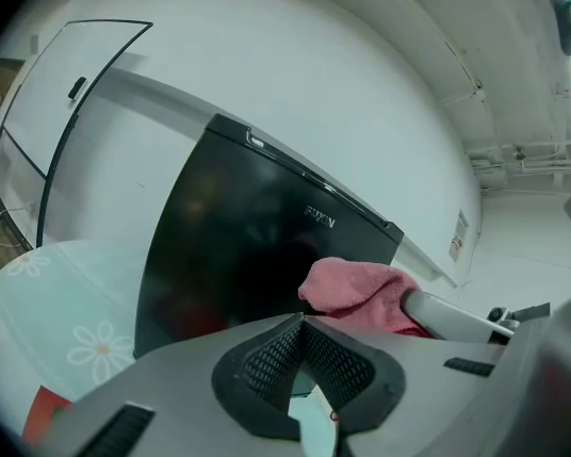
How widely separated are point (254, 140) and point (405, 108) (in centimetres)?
139.6

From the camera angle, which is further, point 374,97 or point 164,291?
point 374,97

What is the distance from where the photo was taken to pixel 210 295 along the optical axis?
0.210 m

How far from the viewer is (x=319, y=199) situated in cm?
22.3

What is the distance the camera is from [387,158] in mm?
847

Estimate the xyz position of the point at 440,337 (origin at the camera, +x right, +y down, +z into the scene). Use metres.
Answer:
(0.108, 0.078, 0.069)

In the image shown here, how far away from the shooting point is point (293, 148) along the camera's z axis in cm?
71.0

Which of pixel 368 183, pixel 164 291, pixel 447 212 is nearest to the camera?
pixel 164 291

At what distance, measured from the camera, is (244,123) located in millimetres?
654

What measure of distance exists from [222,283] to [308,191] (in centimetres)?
17.6

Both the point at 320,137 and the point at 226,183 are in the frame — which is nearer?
the point at 226,183

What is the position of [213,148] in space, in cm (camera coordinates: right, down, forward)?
(-9.5, -10.4, 19.3)

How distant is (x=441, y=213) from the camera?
1.075 metres

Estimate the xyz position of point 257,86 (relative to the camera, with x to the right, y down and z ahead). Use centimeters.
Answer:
(-15.1, -67.8, 63.1)

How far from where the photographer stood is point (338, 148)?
0.761 meters

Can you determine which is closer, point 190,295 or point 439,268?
point 190,295

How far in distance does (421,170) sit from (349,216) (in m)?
1.248

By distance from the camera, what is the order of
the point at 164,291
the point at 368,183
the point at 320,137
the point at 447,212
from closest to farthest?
the point at 164,291 < the point at 320,137 < the point at 368,183 < the point at 447,212

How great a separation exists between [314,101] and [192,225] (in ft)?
2.846

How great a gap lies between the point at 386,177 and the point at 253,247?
0.985 metres

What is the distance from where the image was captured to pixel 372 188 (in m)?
0.838

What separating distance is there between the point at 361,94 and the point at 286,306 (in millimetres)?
1185

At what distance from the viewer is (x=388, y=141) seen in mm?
840
